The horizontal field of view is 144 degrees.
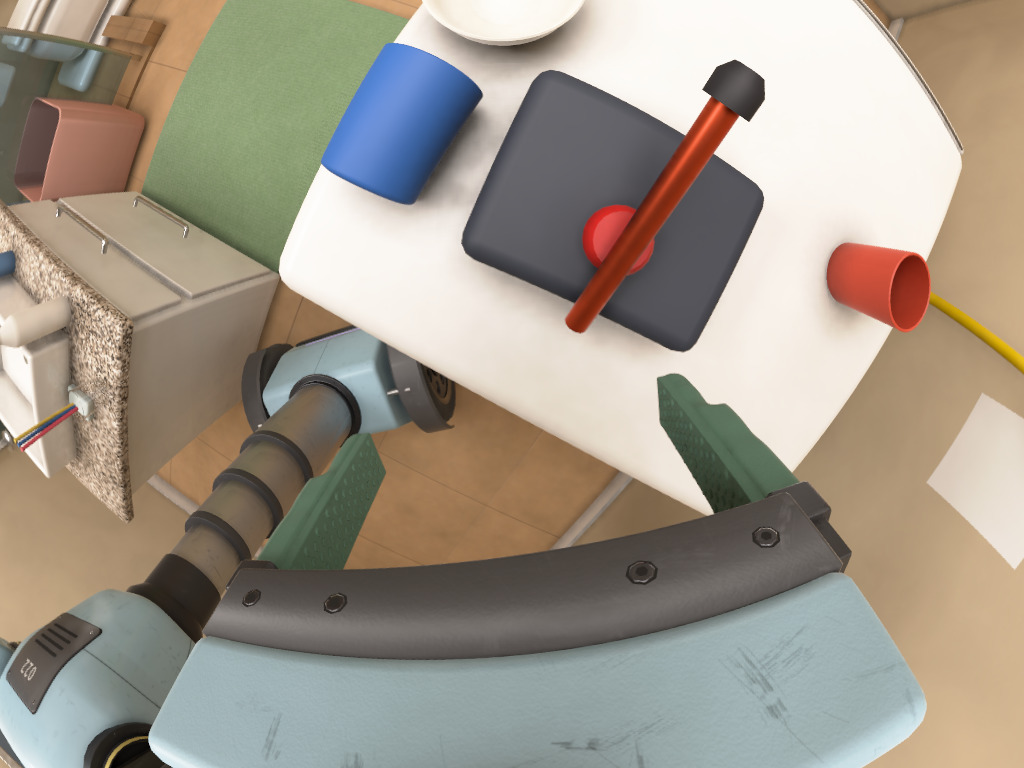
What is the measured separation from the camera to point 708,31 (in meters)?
0.226

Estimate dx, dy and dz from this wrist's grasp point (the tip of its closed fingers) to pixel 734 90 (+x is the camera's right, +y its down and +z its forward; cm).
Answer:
(9.2, -13.9, -3.1)

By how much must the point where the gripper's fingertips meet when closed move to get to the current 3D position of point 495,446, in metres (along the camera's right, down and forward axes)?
(-0.056, 0.195, 1.218)

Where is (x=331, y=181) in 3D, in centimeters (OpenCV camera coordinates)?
(-14.7, -16.5, 28.3)

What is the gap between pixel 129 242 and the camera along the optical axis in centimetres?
70.3

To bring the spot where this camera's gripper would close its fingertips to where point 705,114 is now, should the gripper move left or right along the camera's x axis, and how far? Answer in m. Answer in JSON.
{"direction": "right", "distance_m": 0.085}

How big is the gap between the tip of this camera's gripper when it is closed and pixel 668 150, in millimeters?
200

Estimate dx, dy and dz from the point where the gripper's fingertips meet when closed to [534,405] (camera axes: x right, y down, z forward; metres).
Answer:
(0.019, 0.002, 0.207)

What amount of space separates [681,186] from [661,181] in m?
0.010

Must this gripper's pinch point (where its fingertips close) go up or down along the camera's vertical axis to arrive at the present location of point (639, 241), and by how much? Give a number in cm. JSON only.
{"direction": "up", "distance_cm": 9.1}

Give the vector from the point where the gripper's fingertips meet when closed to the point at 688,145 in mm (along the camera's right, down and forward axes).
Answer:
(80, -126, 1)

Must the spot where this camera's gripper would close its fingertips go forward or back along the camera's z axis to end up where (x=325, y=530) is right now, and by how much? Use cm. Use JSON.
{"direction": "back", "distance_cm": 4.5}

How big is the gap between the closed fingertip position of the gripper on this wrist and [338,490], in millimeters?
67

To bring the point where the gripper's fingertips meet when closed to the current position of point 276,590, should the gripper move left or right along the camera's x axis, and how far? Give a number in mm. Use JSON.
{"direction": "left", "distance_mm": 45}

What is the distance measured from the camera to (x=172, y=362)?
0.741 metres

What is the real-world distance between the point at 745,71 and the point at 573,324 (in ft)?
0.573

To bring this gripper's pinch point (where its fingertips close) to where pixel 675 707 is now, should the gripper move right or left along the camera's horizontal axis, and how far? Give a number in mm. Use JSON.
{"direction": "right", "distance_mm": 18}

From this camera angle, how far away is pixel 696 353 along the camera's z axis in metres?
0.339

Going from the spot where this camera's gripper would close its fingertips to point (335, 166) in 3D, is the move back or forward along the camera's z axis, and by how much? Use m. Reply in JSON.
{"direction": "forward", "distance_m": 0.062}
